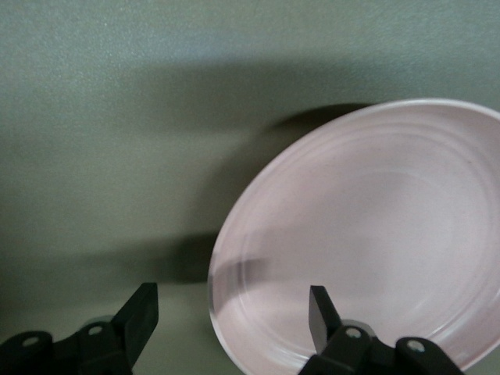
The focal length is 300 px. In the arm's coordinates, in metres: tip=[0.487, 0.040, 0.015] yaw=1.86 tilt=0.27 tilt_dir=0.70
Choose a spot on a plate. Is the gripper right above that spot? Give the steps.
Plate: pixel (374, 234)
Where the gripper would land: (232, 296)
Error right in the image ≈ 0.086 m
Error up in the image ≈ 0.027 m
Image right, in the arm's axes = (cos(yaw), sin(yaw)) = (cos(1.86), sin(1.86)) = (-0.285, 0.958)
Image up, in the arm's axes = (-sin(yaw), cos(yaw)) = (-0.958, -0.285)
Move = error right × image right + error up × image up = 0.086 × (-0.285, 0.958) + 0.027 × (-0.958, -0.285) = (-0.050, 0.075) m
Target = tip + move = (0.487, 0.040) + (-0.050, 0.075) = (0.437, 0.115) m
Distance to move = √((-0.050)² + 0.075²) = 0.090 m
Lined up (within 0.02 m)? 0.090 ≥ 0.02, so no
